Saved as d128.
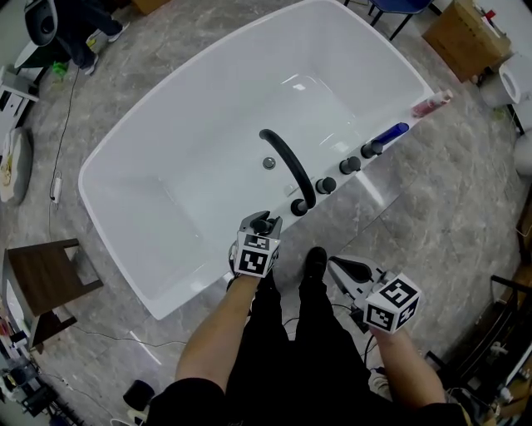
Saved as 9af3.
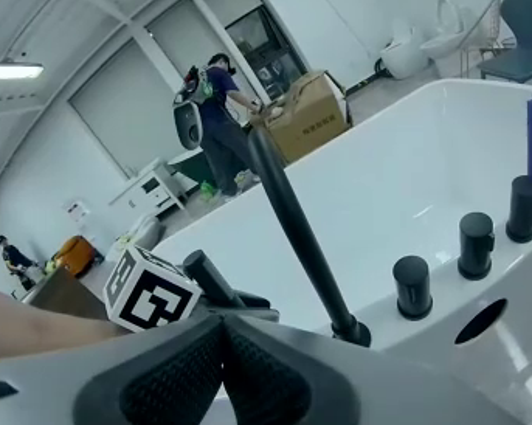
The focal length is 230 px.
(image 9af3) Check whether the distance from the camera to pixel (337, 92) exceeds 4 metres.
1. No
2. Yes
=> 1.
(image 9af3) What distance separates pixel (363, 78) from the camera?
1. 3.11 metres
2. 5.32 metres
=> 1.
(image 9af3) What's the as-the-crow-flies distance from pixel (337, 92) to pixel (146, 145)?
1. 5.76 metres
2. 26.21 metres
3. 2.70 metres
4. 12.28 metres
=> 3.
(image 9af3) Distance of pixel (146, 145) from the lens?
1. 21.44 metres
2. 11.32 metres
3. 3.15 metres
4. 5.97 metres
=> 3.
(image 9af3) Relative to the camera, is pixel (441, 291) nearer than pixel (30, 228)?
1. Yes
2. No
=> 1.
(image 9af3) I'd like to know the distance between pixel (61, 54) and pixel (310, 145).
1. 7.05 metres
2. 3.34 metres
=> 2.
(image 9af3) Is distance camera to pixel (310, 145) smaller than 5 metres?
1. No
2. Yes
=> 2.
